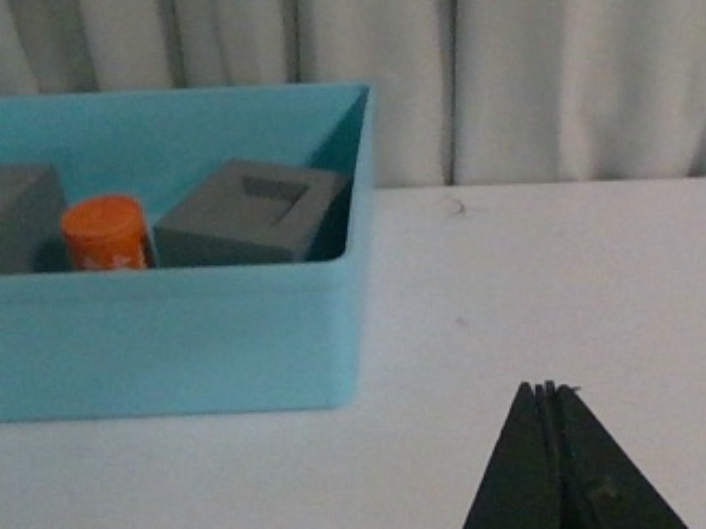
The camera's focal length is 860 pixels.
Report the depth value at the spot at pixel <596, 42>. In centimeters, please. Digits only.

60.8

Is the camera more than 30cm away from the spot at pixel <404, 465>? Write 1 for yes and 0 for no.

1

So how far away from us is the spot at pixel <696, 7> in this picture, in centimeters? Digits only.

59.1

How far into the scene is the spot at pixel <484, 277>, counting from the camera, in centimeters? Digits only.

58.1

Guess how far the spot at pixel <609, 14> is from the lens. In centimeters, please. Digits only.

59.5

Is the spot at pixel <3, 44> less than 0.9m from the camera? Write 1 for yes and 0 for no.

1

